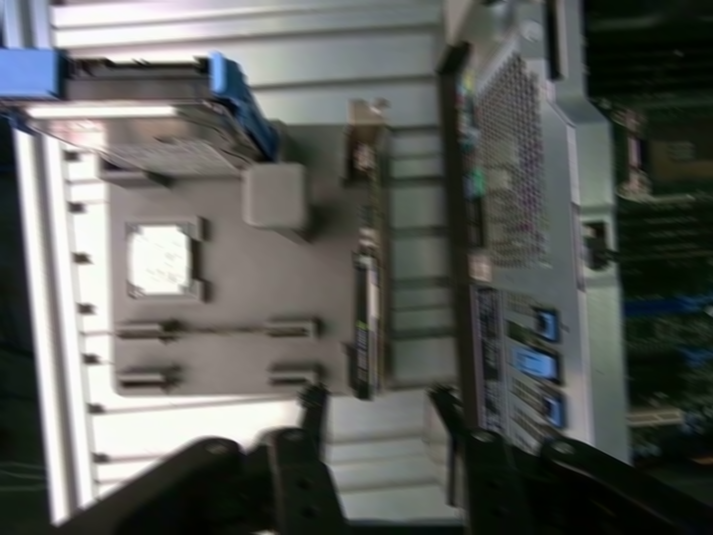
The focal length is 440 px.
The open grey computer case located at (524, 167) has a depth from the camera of 225 millimeters.
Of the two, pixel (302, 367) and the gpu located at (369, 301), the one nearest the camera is the gpu located at (369, 301).
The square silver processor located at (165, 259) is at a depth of 320 millimeters.
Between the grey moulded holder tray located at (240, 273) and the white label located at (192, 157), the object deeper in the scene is the grey moulded holder tray.
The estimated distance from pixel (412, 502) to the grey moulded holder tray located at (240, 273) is 228 millimeters.
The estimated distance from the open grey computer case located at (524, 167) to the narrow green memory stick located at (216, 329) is 244 millimeters.
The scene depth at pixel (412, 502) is 350 millimeters.
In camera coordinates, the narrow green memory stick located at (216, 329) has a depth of 337 millimeters.
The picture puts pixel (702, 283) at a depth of 330 millimeters.
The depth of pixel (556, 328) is 199 millimeters.
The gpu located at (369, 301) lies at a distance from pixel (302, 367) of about 99 millimeters.
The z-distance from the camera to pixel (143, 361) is 335 millimeters.
